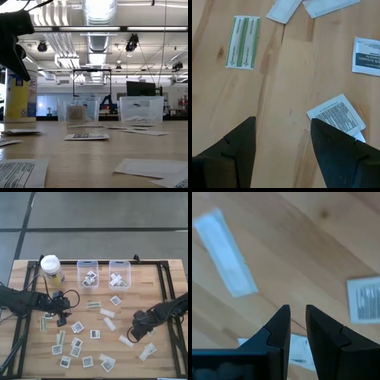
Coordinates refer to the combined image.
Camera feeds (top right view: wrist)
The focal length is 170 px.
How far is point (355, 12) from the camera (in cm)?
26.5
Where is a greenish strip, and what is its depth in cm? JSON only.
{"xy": [243, 34], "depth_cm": 25.1}
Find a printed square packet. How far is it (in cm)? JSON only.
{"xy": [337, 116], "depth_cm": 21.3}
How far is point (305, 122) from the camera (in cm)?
21.3
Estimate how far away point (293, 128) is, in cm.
21.1
